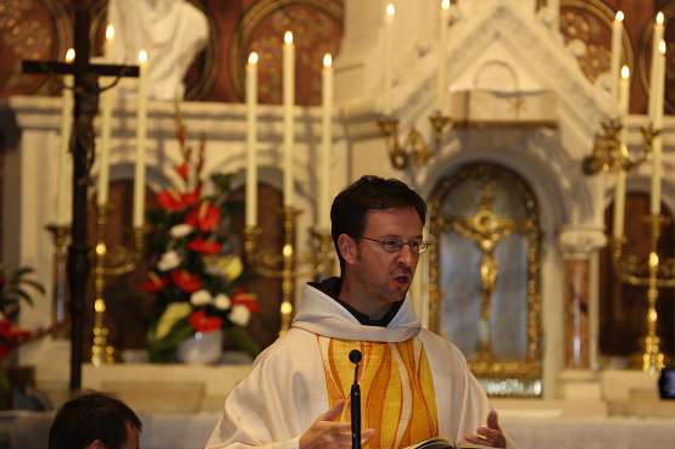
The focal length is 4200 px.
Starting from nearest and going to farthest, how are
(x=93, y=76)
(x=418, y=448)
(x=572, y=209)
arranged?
(x=418, y=448)
(x=93, y=76)
(x=572, y=209)

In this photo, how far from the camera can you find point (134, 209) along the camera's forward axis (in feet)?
56.9

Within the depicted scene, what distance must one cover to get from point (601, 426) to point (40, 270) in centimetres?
368

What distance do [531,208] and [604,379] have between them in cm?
108

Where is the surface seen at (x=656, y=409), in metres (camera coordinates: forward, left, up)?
(16.60, -1.26, -0.73)

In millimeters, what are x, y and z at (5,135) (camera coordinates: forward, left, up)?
(19498, 1543, 413)

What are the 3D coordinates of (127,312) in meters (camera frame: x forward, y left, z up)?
(19.00, 0.95, -0.40)

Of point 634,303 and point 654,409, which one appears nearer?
point 654,409

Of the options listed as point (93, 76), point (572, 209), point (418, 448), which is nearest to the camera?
point (418, 448)

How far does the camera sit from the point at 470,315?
18626 mm

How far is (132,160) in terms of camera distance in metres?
18.6

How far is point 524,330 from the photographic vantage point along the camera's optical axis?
1867cm

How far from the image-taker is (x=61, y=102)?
60.1ft

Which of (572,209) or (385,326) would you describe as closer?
(385,326)

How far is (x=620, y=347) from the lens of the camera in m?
19.9

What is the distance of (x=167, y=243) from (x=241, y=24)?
10.3 feet

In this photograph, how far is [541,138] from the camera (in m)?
18.3

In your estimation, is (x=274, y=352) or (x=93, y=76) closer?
(x=274, y=352)

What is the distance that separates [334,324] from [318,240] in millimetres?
7323

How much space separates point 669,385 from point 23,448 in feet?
13.9

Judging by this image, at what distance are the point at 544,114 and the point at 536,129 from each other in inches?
16.1

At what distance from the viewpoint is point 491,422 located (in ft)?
34.1

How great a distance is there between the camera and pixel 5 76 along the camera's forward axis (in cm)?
2000
